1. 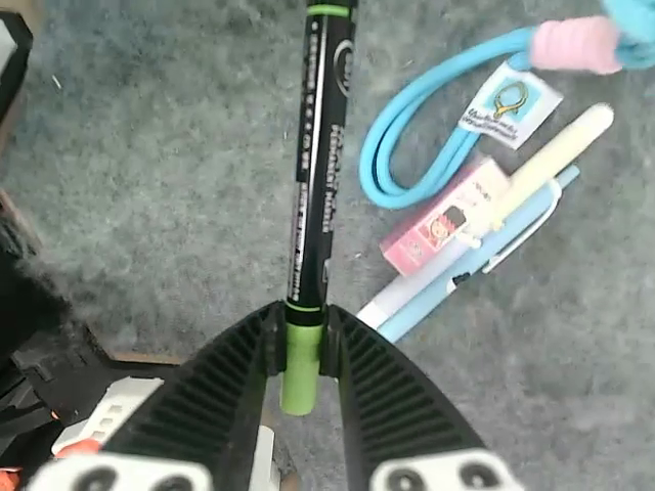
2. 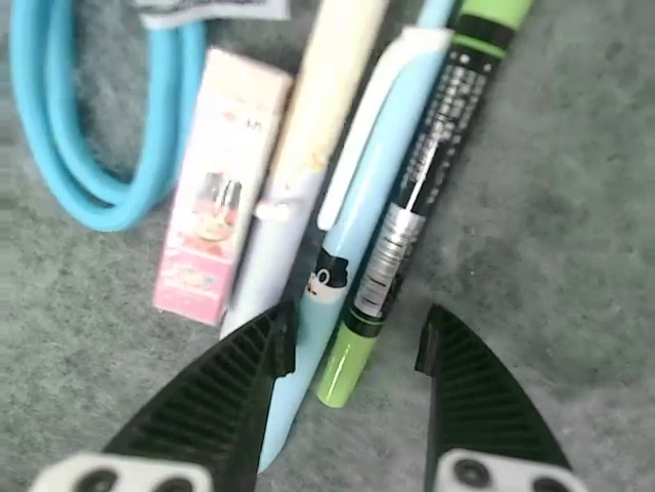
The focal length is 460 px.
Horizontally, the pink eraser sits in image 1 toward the right.
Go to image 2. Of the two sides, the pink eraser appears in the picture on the left.
